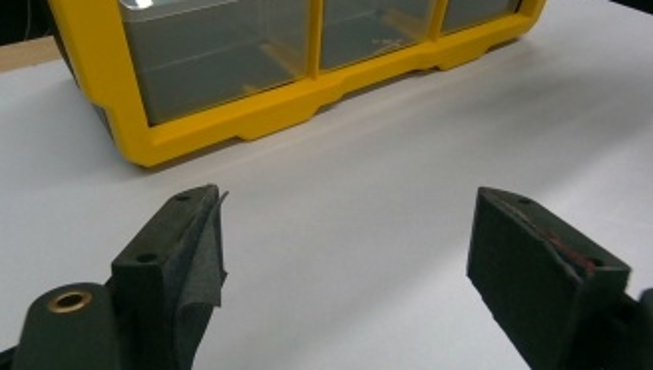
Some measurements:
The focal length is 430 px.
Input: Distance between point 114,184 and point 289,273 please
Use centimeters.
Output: 12.2cm
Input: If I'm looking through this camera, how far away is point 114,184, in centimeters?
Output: 24.9cm
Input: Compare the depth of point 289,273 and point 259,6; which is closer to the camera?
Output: Point 289,273
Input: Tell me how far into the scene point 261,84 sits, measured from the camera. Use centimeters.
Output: 28.2cm
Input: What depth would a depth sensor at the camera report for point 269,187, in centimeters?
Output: 25.8cm
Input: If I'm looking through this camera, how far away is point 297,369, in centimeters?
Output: 17.7cm
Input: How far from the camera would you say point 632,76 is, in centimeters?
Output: 40.2cm
